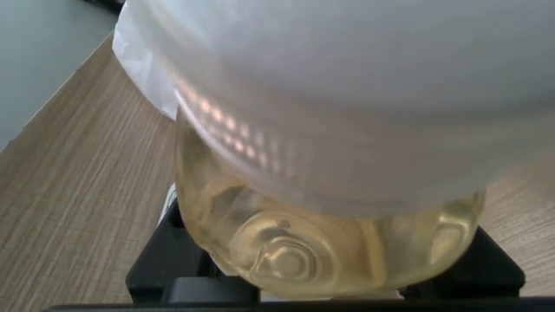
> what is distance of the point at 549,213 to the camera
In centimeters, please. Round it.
30cm
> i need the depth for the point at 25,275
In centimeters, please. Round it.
15cm
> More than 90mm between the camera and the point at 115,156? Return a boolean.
true
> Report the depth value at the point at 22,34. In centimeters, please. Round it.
115cm
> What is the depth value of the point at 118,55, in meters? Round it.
0.29m
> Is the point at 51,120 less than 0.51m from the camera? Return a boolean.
true
